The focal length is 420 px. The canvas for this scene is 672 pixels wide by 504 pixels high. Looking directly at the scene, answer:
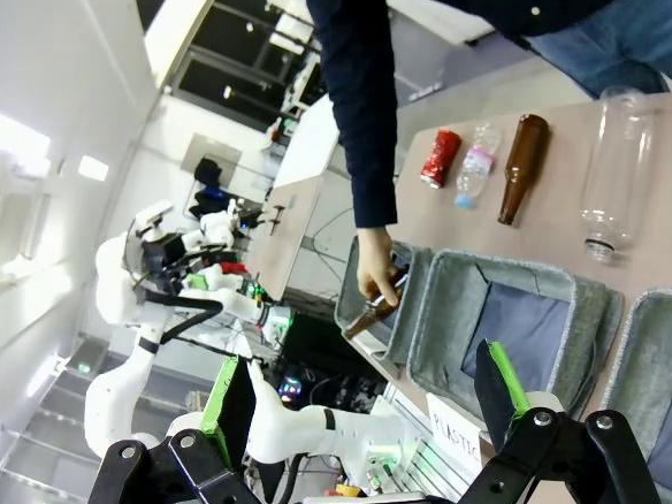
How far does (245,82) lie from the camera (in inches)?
205.32

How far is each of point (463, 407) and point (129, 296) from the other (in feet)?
1.973

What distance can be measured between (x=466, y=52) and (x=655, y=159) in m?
2.870

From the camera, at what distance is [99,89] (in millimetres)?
3061

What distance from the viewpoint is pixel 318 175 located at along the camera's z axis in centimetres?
202.0

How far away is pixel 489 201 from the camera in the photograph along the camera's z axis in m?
0.739

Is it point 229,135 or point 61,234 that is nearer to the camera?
point 61,234

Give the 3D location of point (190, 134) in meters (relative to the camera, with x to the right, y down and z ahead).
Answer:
(-1.995, -1.619, 5.383)

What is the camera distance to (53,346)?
3.829 meters

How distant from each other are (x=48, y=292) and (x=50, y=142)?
1599 millimetres

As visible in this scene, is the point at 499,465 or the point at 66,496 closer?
the point at 499,465

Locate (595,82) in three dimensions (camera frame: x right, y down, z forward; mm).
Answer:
(493, -330, 651)

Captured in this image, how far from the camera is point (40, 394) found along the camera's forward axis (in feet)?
11.007

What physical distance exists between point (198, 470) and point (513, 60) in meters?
2.743

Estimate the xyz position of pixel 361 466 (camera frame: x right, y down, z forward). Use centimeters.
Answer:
(5.9, 50.6, 90.4)

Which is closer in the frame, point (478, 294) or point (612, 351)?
point (612, 351)

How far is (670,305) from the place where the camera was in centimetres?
31.2

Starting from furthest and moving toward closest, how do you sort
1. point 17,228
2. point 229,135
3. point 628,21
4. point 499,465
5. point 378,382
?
point 229,135 > point 17,228 > point 378,382 > point 628,21 > point 499,465

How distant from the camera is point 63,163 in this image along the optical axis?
289.3 cm

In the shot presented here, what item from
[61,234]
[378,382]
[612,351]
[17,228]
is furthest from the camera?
[61,234]

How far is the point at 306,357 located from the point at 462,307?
142.1 cm

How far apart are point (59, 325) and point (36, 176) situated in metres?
2.179

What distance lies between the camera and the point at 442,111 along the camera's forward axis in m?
2.925
